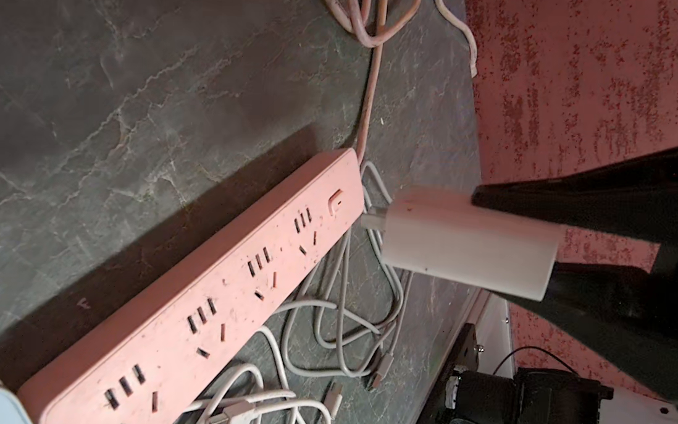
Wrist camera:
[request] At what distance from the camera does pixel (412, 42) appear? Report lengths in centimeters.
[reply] 44.5 centimeters
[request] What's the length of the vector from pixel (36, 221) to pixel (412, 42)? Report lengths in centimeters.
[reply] 38.6 centimeters
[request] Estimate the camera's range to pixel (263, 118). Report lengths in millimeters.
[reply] 253 millimeters
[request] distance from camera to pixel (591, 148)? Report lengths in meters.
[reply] 0.660 meters
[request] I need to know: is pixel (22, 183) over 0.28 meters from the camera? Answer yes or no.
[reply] No
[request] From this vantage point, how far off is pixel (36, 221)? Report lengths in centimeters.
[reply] 13.8 centimeters
